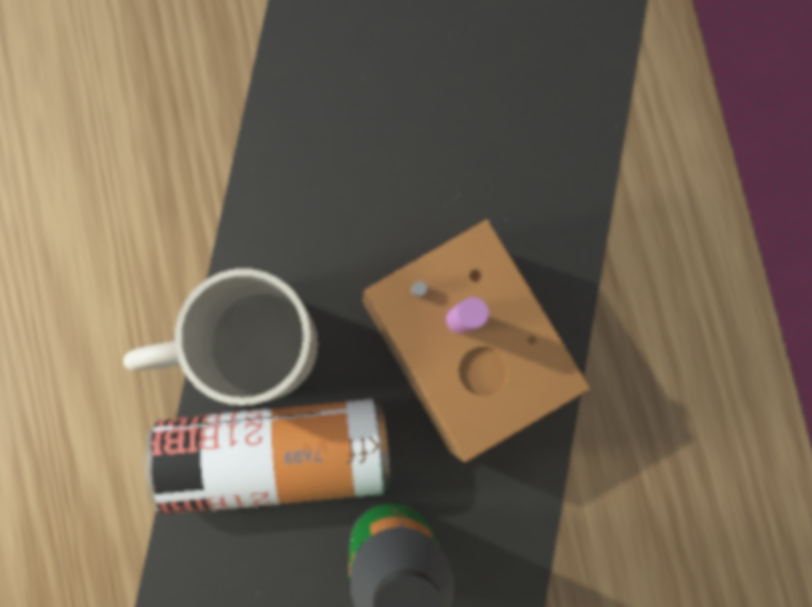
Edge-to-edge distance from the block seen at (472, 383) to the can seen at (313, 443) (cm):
2.2 centimetres
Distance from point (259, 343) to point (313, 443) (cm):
8.2 centimetres
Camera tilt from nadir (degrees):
6°
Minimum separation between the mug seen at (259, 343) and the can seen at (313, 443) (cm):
0.6 centimetres
